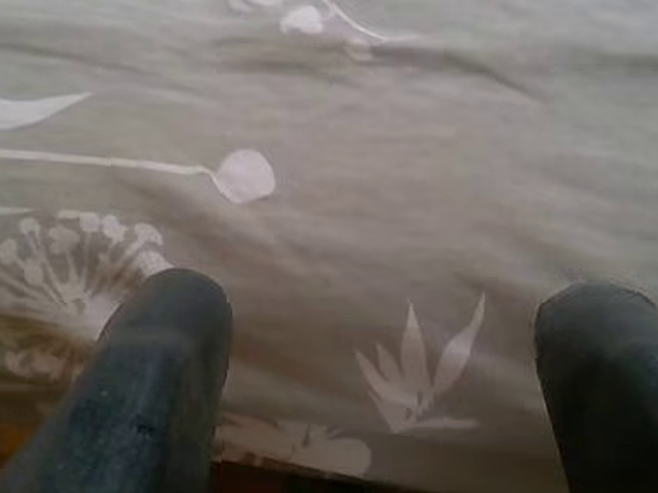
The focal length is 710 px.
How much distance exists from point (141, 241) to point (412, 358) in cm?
10.7

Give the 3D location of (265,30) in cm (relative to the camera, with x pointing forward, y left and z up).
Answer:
(26.5, 2.4, 8.1)

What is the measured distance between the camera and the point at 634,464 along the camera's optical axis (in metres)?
0.07

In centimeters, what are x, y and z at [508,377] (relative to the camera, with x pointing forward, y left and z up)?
(25.8, -6.6, -4.9)

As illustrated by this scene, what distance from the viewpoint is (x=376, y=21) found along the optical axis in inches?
10.49

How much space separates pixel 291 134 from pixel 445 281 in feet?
0.25

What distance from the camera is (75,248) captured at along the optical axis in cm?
25.2

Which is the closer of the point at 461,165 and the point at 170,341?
the point at 170,341

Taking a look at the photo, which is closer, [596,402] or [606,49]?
[596,402]

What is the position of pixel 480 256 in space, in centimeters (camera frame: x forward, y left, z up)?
(25.0, -5.4, -0.4)

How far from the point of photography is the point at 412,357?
10.08 inches

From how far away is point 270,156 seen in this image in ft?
0.84

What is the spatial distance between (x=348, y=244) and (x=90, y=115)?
0.10 metres

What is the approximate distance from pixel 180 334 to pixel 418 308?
0.596 feet

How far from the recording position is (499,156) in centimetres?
25.6

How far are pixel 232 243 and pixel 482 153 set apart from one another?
96 millimetres

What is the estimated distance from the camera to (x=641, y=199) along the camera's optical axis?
0.25m

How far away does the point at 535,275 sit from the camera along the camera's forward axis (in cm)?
25.0

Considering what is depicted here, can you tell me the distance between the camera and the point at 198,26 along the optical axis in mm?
265

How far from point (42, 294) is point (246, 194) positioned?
0.08m

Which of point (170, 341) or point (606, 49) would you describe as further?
point (606, 49)
